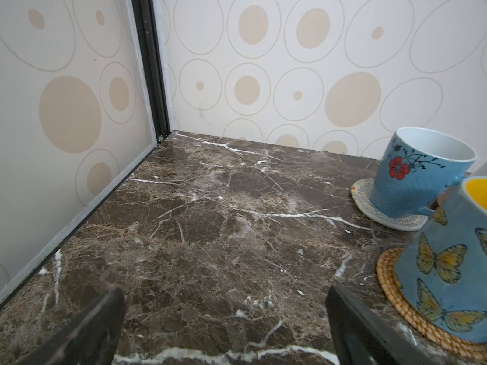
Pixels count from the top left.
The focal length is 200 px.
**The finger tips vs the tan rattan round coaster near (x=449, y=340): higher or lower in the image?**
Higher.

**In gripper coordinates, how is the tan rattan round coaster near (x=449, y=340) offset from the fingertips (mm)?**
208 millimetres to the right; 118 millimetres down; 44 millimetres forward.

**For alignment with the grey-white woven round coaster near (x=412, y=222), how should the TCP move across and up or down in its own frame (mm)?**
274 millimetres to the right; 93 millimetres down.

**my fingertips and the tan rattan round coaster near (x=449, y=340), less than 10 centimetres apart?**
No.

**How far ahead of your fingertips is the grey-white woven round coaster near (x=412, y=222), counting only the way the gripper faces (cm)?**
~17.6 centimetres.

